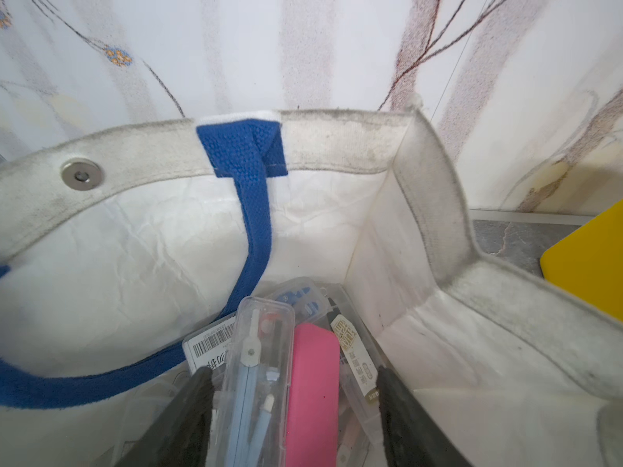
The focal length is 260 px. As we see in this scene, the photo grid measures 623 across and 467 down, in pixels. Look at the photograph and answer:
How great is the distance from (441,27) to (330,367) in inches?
11.70

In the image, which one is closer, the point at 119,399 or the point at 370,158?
the point at 370,158

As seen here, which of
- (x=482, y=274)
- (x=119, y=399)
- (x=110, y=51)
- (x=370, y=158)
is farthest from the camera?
(x=110, y=51)

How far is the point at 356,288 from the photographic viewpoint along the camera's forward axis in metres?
0.234

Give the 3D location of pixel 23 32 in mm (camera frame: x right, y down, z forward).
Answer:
(-281, -184, 235)

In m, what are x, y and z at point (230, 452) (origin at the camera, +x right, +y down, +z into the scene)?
(-0.050, 0.127, 0.160)

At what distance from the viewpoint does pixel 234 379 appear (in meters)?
0.181

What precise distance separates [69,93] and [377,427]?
44.6 centimetres

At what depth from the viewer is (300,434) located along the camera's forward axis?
17.7 cm

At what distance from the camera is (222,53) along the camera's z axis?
255 millimetres

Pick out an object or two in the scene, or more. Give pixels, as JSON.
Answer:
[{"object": "clear compass set case", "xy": [259, 380]}]

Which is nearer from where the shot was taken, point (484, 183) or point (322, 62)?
point (322, 62)

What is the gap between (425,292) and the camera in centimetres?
12.2

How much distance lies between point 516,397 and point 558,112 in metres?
0.333

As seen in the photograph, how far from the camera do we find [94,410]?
0.177m

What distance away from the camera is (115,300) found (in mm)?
144

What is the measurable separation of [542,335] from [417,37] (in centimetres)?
25.7

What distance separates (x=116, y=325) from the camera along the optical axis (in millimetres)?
150
